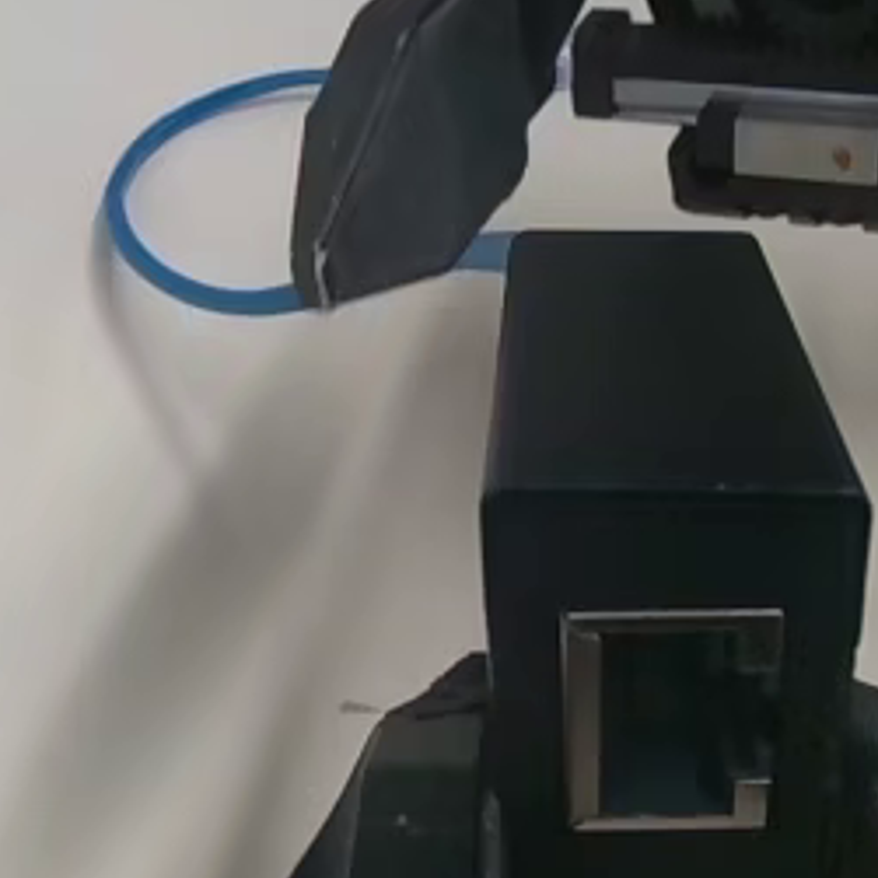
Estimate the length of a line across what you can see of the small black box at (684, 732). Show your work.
Real size ~ 1.9 cm
Edges: (491, 732), (841, 732)
Apparent size = 841 - 491 = 350 px
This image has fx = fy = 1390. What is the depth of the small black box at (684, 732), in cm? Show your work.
Depth = focal length * real size / apparent size = 1390 * 1.9 / 350 = 7.5 cm
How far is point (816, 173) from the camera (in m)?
0.174
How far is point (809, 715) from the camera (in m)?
0.076
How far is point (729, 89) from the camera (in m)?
0.170
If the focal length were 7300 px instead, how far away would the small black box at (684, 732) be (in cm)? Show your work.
Depth = focal length * real size / apparent size = 7300 * 1.9 / 350 = 39.6 cm
